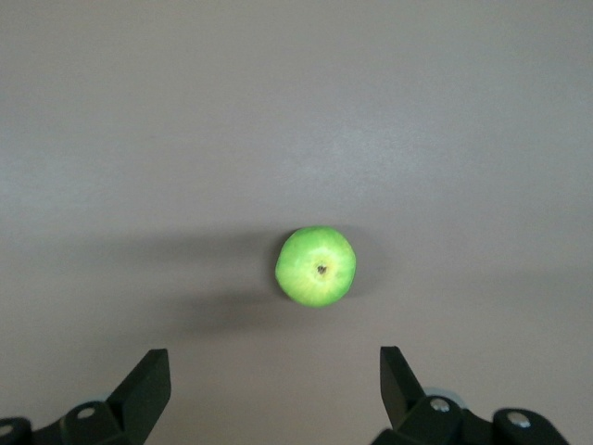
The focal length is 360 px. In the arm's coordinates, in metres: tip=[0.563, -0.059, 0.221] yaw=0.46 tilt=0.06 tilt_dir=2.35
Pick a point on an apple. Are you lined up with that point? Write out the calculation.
Apple: at (316, 266)
Going straight down, the gripper lands at: (289, 275)
Gap right in the image ≈ 0.025 m
Gap up in the image ≈ 0.009 m
Image right, in the arm's axes = (cos(yaw), sin(yaw)) = (cos(0.46), sin(0.46)) = (0.896, 0.444)
Image up, in the arm's axes = (-sin(yaw), cos(yaw)) = (-0.444, 0.896)
Move = gap right * image right + gap up * image up = 0.025 * (0.896, 0.444) + 0.009 * (-0.444, 0.896) = (0.018, 0.019) m
Goal = tip + move = (0.563, -0.059) + (0.018, 0.019) = (0.581, -0.040) m
Length of the move = sqrt(0.018^2 + 0.019^2) = 0.026 m
Lined up (within 0.02 m)? 0.026 >= 0.02, so no
